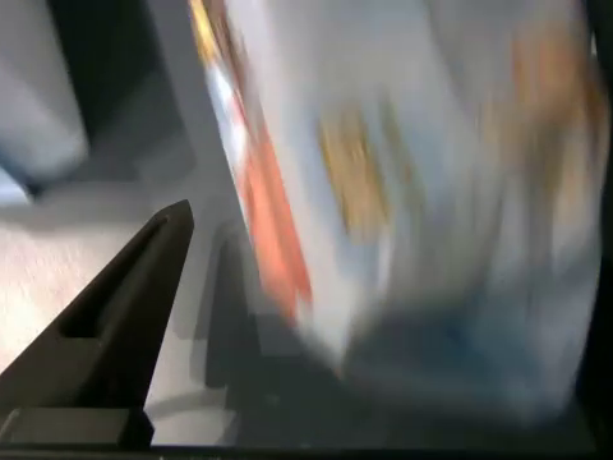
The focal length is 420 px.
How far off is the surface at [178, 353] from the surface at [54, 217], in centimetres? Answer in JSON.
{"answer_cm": 6.7}
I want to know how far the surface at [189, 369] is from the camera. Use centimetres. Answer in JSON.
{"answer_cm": 15.8}
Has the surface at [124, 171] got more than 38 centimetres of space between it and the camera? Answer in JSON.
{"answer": false}
